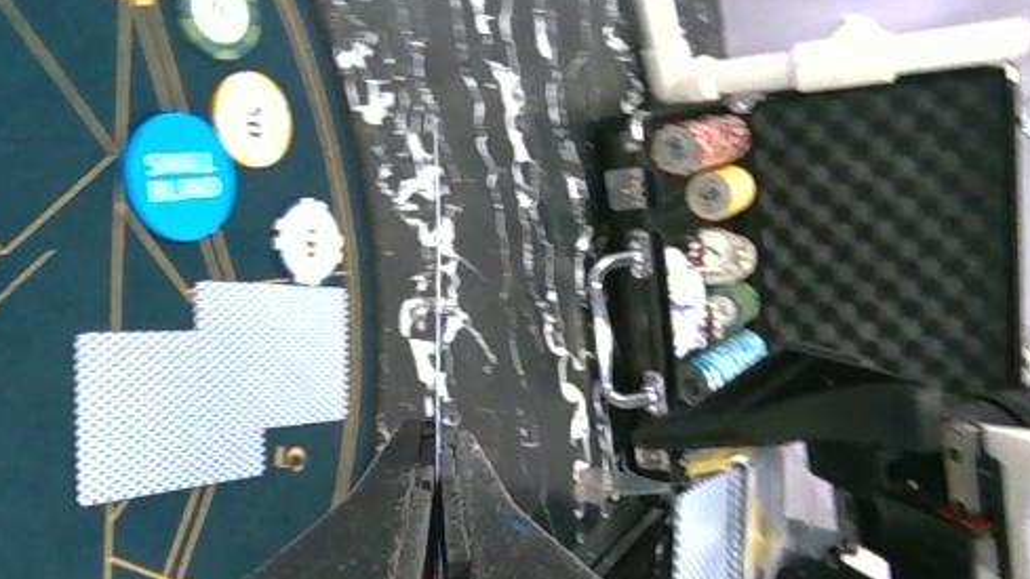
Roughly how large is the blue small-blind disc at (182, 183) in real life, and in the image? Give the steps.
Actual span ≈ 5.1 cm
Opposite edges: (145, 120), (212, 235)
Apparent span = √((212 - 145)² + (235 - 120)²) = 133 px
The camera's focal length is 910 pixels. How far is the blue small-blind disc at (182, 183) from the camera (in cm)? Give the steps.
Depth = focal length · actual span / apparent span = 910 · 5.1 / 133 = 34.9 cm
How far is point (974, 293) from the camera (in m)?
0.763
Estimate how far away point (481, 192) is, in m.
0.537
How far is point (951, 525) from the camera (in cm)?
32.4
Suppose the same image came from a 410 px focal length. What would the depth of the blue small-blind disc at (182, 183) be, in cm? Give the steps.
Depth = focal length · actual span / apparent span = 410 · 5.1 / 133 = 15.7 cm
